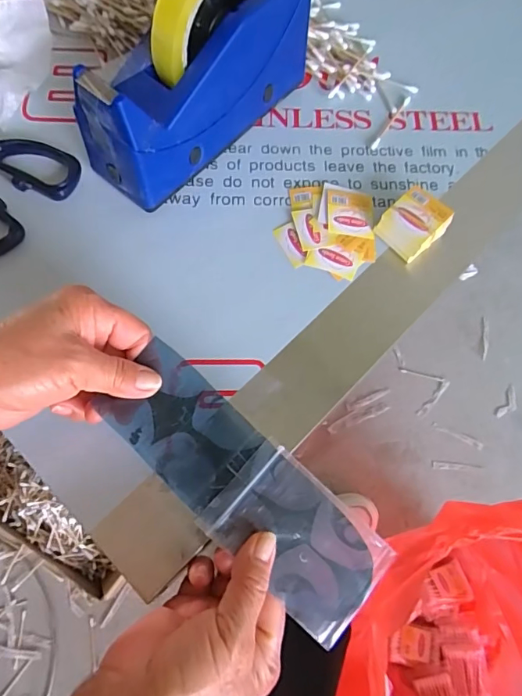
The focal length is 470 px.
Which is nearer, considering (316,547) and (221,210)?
(316,547)

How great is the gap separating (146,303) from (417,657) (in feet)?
2.080

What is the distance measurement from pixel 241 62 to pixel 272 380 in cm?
24.3

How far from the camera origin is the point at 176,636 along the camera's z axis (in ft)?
0.773

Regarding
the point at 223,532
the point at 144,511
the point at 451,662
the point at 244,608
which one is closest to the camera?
the point at 244,608

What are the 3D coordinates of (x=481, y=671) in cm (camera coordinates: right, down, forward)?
(30.3, 44.4, 64.1)

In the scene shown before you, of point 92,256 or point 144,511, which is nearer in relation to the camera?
point 144,511

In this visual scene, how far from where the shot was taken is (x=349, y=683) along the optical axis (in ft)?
1.680

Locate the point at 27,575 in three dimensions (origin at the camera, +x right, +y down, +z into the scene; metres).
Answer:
(-0.343, 0.335, 0.685)

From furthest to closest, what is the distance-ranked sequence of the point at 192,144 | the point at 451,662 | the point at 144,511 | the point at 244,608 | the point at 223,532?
the point at 451,662 → the point at 192,144 → the point at 144,511 → the point at 223,532 → the point at 244,608

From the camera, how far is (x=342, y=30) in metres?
0.437

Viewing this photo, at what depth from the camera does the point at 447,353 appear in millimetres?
848

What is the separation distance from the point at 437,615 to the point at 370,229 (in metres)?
0.588

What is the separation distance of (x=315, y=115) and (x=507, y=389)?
0.626 meters

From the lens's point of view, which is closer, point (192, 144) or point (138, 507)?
point (138, 507)

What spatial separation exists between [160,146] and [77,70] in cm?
6.8

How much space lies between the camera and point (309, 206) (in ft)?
1.281

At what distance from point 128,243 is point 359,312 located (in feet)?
0.641

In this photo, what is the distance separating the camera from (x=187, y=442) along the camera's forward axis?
11.20 inches

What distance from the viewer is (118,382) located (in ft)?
0.888

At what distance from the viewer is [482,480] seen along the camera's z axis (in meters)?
0.772

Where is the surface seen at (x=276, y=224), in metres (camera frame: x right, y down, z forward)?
(0.013, -0.103, 0.388)

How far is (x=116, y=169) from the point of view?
1.191 feet
